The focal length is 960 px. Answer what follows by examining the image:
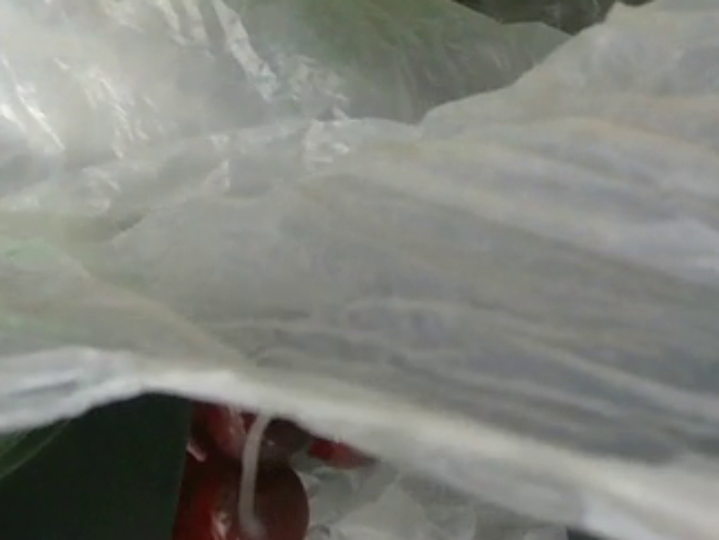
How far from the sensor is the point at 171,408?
0.131 m

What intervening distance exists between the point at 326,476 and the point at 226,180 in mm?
81

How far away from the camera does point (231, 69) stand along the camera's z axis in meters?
0.147

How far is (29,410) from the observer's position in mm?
92

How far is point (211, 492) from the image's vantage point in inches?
6.63

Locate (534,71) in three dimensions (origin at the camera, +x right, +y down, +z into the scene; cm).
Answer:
(3.2, -3.6, 17.1)

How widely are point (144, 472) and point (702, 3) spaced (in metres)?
0.130

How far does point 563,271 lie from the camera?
12.9 cm

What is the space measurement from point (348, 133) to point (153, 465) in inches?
2.25

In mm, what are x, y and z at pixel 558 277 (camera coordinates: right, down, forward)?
(27, 1, 128)

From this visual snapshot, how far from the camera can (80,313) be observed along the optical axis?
0.371ft

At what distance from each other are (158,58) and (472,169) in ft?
0.167

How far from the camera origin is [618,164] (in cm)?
14.1

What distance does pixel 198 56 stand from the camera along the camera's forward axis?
0.146 meters

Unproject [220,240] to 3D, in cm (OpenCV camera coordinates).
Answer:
(-1.9, -0.4, 13.1)

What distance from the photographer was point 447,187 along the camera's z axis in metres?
0.138
